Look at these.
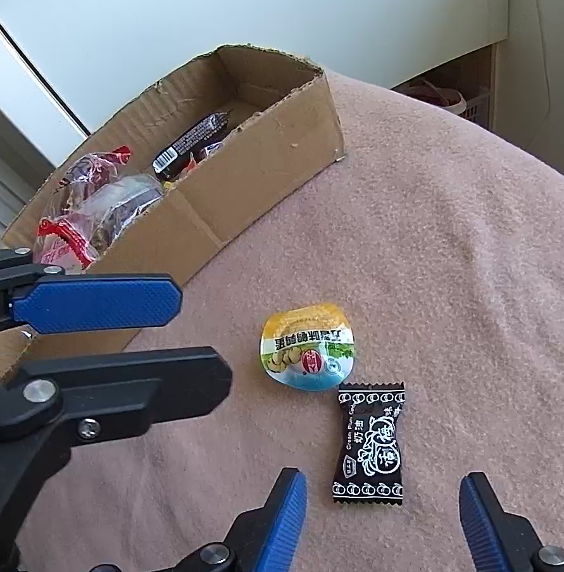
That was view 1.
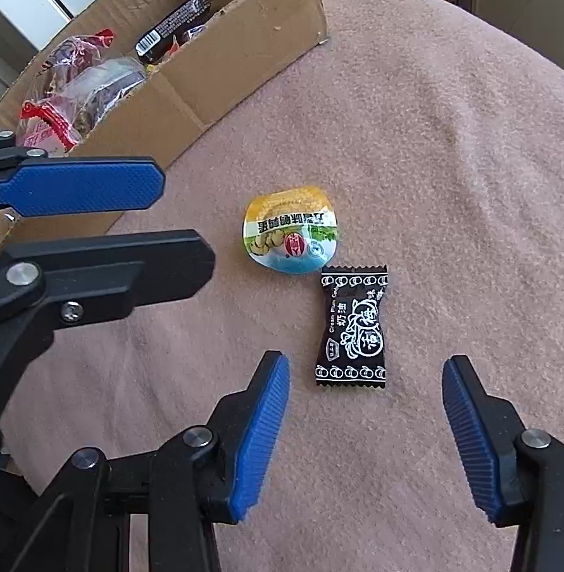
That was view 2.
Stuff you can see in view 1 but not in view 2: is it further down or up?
up

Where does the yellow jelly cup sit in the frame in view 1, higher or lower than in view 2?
lower

